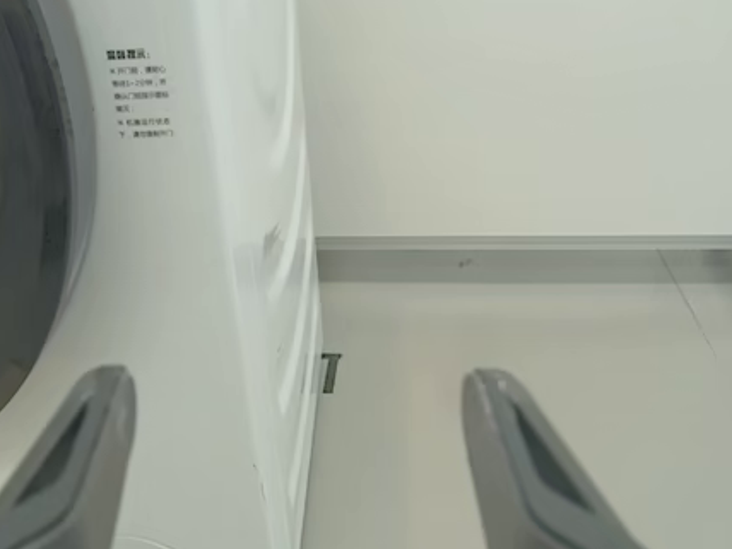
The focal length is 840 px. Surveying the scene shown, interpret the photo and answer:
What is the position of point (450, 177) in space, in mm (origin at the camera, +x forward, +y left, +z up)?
(1043, -97, 117)

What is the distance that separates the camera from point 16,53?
36.2 centimetres

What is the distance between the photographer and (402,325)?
3.454 feet

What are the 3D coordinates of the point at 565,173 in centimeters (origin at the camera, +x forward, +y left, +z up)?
(103.4, -22.8, 11.7)

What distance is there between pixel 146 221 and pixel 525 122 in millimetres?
652

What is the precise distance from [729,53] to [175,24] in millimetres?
739

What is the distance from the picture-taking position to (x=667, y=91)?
0.98 metres

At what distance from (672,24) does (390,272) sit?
44.4 centimetres

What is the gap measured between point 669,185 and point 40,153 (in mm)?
825

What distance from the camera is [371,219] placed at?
1075 mm

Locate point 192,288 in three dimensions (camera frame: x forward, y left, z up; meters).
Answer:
(0.463, 0.097, -0.006)

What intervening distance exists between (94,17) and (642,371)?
0.74 m

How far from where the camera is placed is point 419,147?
1.03 metres

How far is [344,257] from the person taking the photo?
46.46 inches

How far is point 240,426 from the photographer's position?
50.5 cm

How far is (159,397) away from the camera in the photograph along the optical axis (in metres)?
0.49

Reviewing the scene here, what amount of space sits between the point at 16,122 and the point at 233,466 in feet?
0.82

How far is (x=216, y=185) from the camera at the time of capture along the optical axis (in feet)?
1.43
